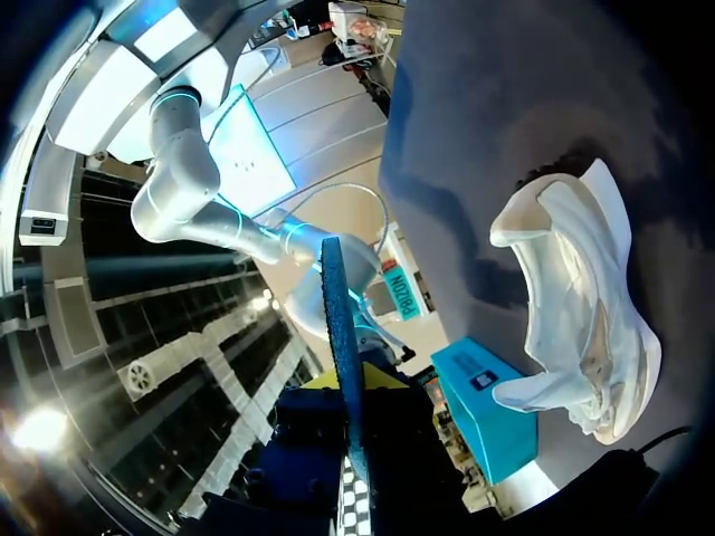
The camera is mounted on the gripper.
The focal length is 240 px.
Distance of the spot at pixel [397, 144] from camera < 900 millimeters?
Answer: yes
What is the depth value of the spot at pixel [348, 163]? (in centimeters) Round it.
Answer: roughly 204 centimeters
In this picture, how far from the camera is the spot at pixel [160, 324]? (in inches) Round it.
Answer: roughly 130 inches
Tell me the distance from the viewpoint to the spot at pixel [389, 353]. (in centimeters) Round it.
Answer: roughly 30 centimeters
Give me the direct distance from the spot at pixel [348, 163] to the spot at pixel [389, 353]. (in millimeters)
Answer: roughly 2083 millimeters
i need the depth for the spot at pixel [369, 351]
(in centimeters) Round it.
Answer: roughly 32 centimeters
